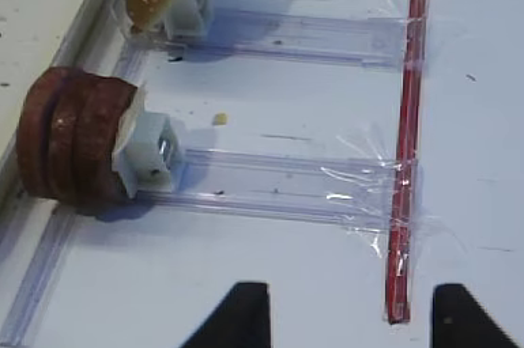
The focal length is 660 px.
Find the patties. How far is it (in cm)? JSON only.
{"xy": [74, 137], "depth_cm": 29.3}
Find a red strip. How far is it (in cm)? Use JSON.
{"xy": [410, 91], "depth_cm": 38.1}
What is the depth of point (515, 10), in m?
0.420
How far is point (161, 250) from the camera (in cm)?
32.0
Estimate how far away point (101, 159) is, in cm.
29.3
